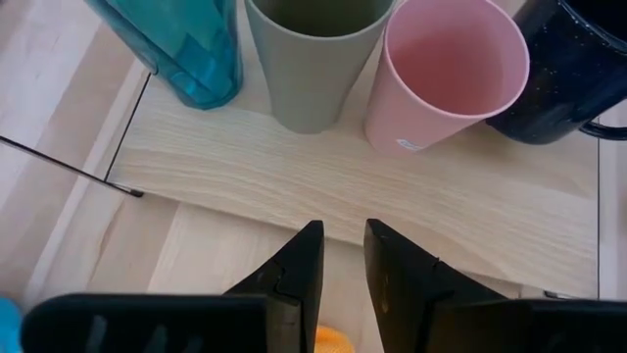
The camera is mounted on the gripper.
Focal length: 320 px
### gap between jaw tips and the black mug? Tell me briefly.
The gap from the gripper tips to the black mug is around 0.174 m.

### gap between jaw tips and the pink cup? Tell me briefly.
The gap from the gripper tips to the pink cup is around 0.170 m.

### gap between jaw tips and the handle? Tell me briefly.
The gap from the gripper tips to the handle is around 0.243 m.

